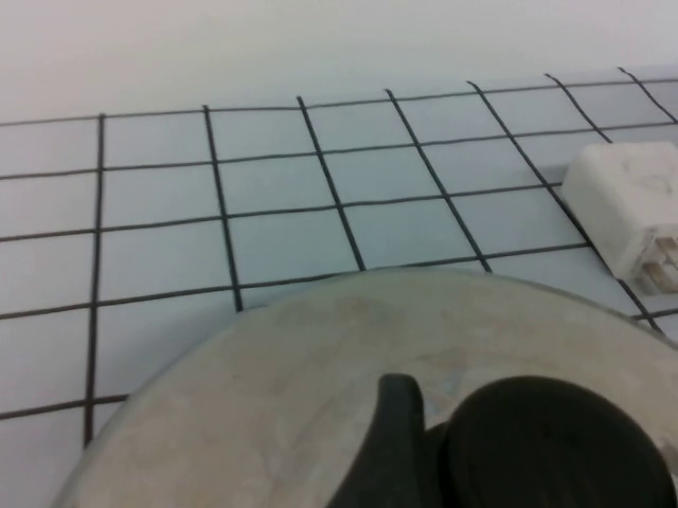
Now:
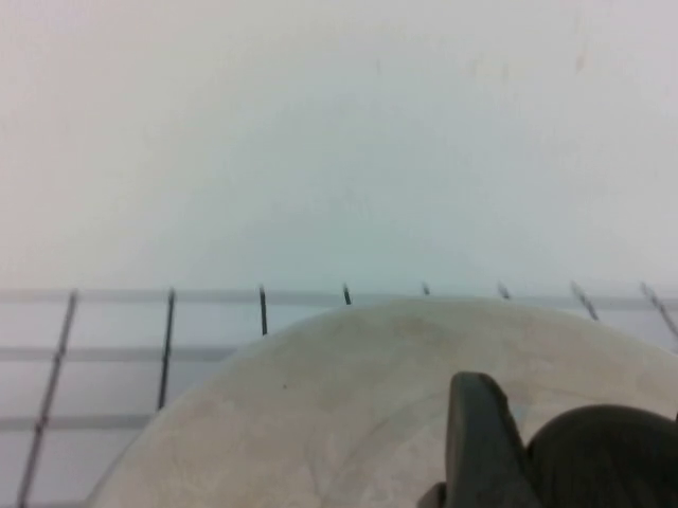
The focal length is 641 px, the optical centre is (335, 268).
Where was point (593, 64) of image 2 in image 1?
out of view
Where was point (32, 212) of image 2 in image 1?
out of view
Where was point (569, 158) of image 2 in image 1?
out of view
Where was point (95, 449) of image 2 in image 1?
[63, 252]
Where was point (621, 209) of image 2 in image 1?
out of view
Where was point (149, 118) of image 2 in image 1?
out of view
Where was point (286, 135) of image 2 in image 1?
out of view
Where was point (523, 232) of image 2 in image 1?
out of view
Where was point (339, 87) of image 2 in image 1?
out of view
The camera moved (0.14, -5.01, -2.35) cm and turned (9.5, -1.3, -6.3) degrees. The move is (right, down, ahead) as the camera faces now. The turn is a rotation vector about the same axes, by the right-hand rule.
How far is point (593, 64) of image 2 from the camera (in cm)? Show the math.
Same point in image 1: out of view, so can't triangulate
Depth: about 29.0 cm
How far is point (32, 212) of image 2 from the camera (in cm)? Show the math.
Same point in image 1: out of view, so can't triangulate
Depth: about 29.7 cm
